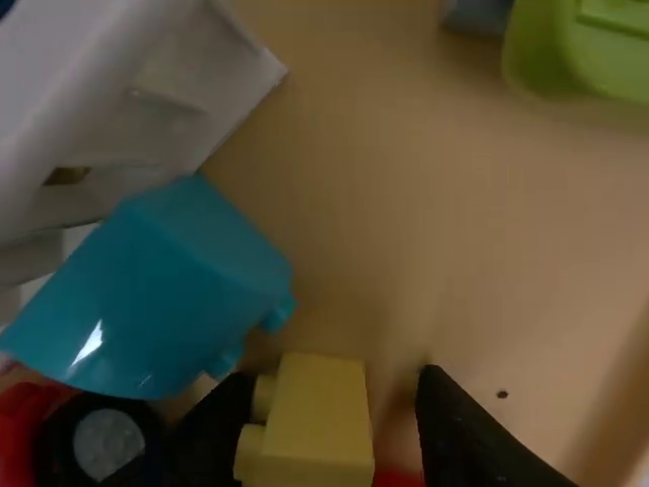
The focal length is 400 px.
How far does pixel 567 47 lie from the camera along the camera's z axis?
3.6cm

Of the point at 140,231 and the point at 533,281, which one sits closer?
the point at 140,231

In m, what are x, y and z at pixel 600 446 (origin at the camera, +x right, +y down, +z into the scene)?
(0.069, 0.052, 0.101)

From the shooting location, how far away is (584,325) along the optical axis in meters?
0.092

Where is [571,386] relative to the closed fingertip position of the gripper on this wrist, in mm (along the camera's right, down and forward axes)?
(58, 0, 2)

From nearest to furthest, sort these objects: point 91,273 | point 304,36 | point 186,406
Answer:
point 91,273, point 304,36, point 186,406

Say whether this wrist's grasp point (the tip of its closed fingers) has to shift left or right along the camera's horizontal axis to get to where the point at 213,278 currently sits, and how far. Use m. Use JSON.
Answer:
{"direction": "left", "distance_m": 0.019}

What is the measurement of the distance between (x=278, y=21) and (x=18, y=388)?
9.8cm

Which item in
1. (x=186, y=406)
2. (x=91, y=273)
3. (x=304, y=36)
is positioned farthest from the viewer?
(x=186, y=406)

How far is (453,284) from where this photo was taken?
0.090m

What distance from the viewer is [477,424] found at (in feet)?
0.213

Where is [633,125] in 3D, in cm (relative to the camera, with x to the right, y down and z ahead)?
(6.0, -2.4, 7.8)

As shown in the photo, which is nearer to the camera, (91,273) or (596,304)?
(91,273)

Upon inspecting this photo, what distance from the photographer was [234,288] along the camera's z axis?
65mm

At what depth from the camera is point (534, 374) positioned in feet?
0.315

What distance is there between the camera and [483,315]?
0.092 m

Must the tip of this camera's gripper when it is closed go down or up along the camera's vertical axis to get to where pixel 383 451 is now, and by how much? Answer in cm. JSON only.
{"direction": "down", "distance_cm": 2.0}

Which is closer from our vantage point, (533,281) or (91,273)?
(91,273)

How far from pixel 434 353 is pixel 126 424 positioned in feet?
0.245

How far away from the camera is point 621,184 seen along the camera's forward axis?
82mm

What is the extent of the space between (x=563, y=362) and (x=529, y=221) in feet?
0.122

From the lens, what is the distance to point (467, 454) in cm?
6.2

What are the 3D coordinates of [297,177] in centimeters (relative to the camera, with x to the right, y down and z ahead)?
(-0.8, -1.5, 8.5)

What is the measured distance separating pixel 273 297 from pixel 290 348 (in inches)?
1.10

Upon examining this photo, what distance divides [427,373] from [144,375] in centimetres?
5.7

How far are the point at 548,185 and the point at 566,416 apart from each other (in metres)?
0.060

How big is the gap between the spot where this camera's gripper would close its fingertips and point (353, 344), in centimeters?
1.2
